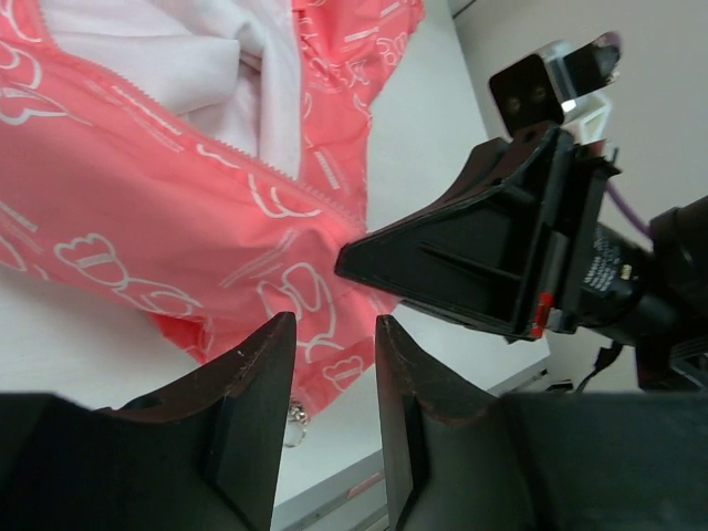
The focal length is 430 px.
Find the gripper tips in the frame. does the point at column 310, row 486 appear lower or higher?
lower

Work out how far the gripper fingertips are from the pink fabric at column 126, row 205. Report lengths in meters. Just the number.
0.092

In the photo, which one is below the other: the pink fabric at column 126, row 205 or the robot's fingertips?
the robot's fingertips

